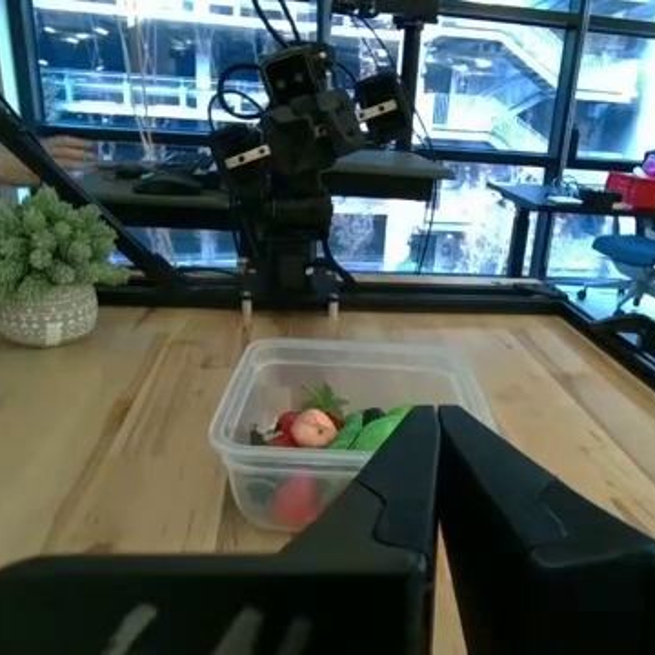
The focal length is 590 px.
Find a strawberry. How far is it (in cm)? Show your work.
Position in the image: (295, 497)
Edge pixels: (272, 503), (317, 503)
Span in the image = 317 − 272 = 45 px
Actual span ≈ 2.7 cm
Depth = focal length × actual span / span in the image = 590 × 2.7 / 45 = 35.4 cm
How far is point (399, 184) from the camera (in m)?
1.16
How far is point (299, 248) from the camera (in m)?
0.74
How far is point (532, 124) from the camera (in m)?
3.56
